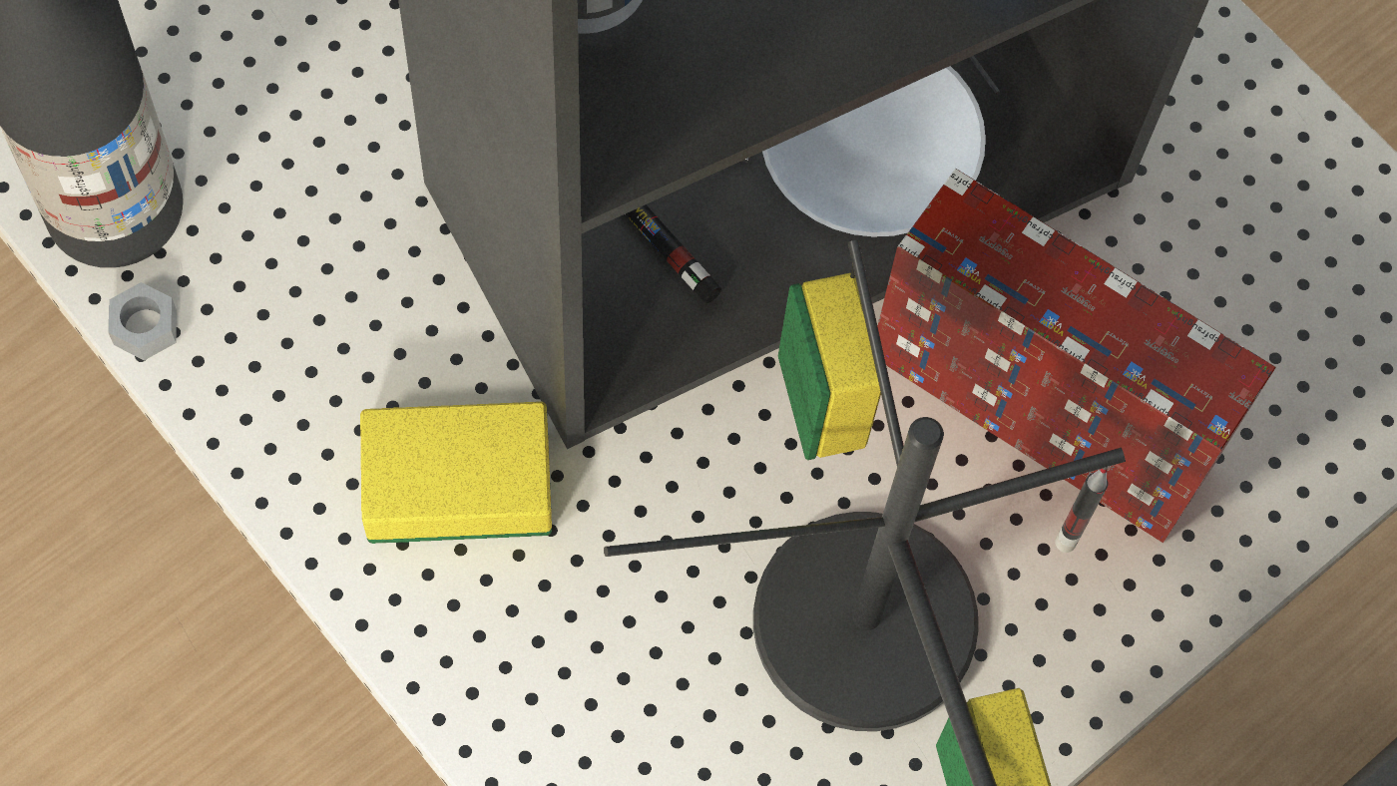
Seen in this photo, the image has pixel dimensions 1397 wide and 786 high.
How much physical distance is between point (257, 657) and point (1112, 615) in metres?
0.875

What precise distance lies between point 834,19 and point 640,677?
1.393 feet

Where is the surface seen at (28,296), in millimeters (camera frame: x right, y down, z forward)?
(-592, -85, 2310)

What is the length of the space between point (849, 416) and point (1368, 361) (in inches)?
17.17

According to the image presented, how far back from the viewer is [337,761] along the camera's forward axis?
2.166 m

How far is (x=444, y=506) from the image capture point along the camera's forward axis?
155.5 cm

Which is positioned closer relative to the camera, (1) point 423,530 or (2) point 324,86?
(1) point 423,530

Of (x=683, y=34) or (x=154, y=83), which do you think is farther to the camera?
(x=154, y=83)

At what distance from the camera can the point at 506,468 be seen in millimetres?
1565

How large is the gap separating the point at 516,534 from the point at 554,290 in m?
0.228

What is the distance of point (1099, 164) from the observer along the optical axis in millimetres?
1687

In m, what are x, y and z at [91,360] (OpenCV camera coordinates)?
(-0.532, -0.028, 2.290)

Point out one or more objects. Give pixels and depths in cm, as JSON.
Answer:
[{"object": "marker", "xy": [1082, 511], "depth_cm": 145.8}]

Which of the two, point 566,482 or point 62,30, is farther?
point 566,482

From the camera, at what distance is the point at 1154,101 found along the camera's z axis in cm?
158.3

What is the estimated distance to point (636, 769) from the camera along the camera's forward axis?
5.057 feet

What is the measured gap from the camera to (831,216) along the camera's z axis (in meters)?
1.648

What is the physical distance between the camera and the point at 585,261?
5.408 feet
